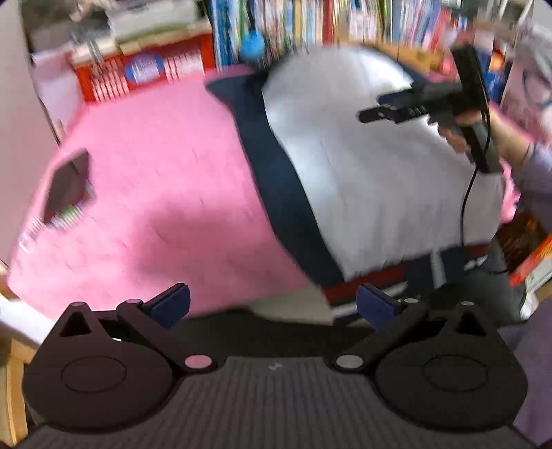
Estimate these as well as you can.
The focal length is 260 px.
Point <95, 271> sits 21.7 cm from the camera.
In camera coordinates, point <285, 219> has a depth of 25.0 cm.
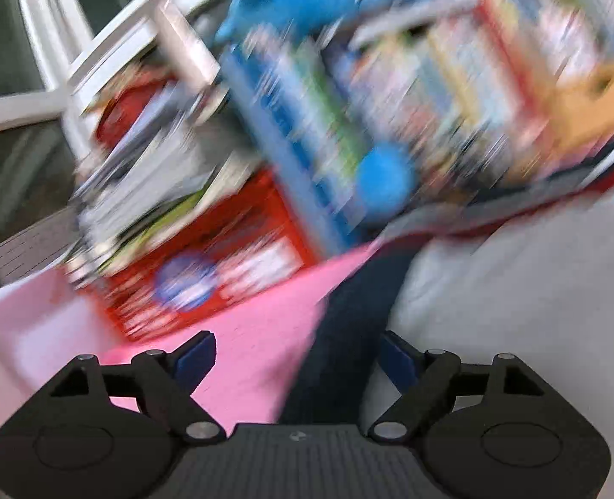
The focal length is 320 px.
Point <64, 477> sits 3.3 cm from the camera.
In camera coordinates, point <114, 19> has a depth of 44.4 cm.
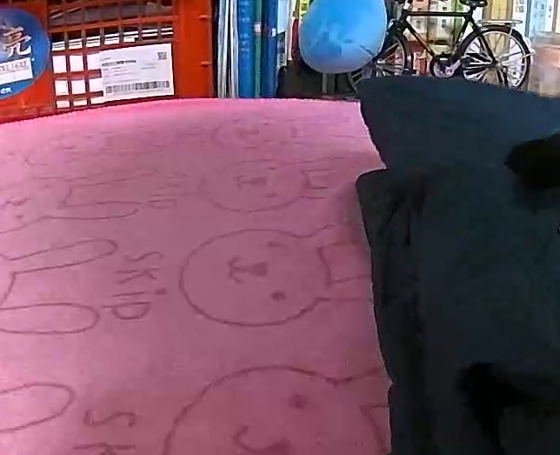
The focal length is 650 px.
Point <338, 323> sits 22.1 cm from the camera.
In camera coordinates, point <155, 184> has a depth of 34.5 cm.
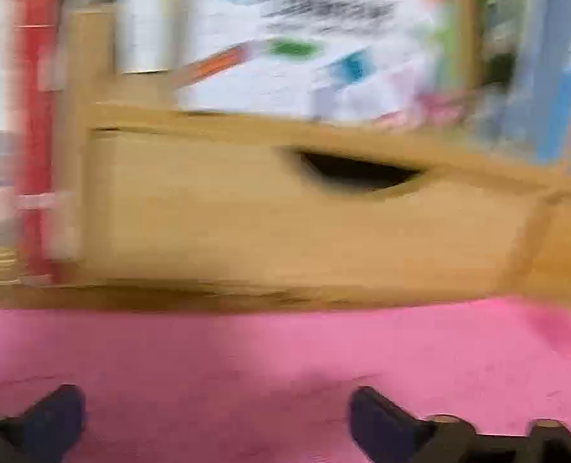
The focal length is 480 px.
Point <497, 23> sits 25.2 cm from the camera.
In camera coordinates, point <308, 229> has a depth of 20.4 cm.
